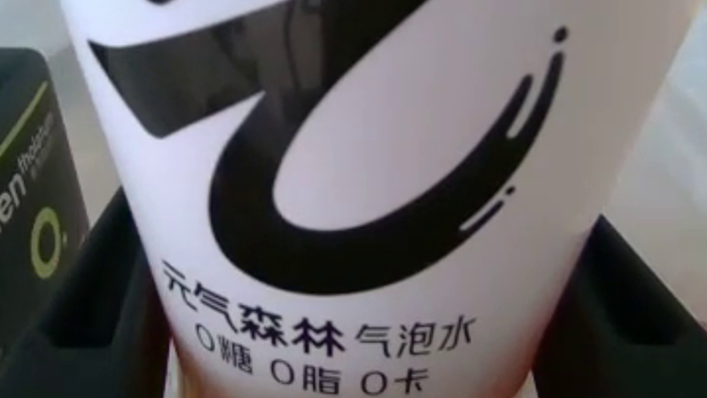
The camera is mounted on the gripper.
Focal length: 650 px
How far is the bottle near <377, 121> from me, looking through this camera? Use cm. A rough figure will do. 6 centimeters.
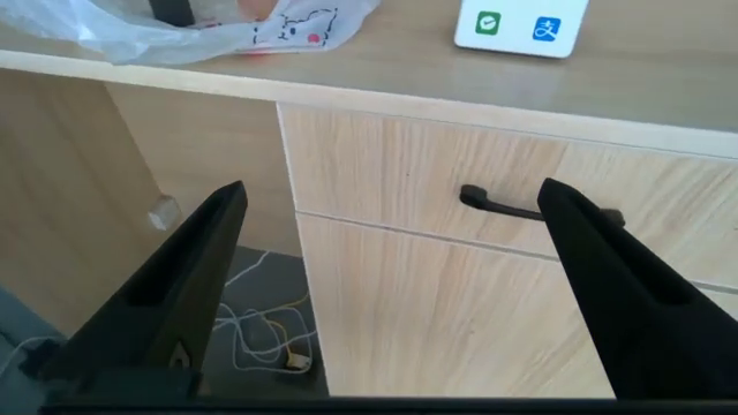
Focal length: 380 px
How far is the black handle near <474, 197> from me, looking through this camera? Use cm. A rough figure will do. 34 centimeters.
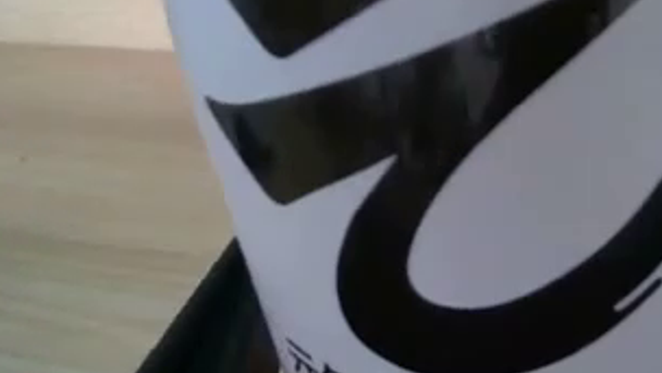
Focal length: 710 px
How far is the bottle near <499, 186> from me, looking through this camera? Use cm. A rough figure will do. 6 centimeters.
